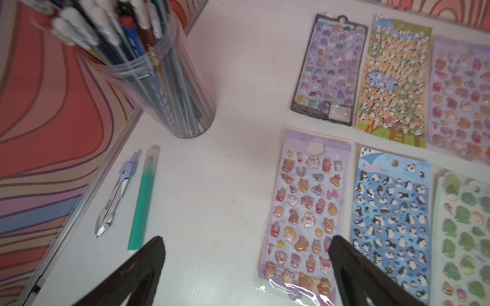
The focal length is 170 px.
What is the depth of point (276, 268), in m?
0.218
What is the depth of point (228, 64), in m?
0.305
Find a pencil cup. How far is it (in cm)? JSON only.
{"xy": [159, 79], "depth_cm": 16.0}
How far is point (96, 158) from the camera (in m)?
0.297
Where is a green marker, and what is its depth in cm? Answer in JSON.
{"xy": [136, 236], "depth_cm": 23.3}
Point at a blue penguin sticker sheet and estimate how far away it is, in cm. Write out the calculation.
Location: (390, 232)
Edge pixels: (352, 224), (429, 226)
Apparent size = √((429 − 352)² + (226 − 224)²) = 77 px
True size ≈ 9.8 cm
Depth = focal length × true size ÷ apparent size = 170 × 9.8 ÷ 77 = 21.6 cm
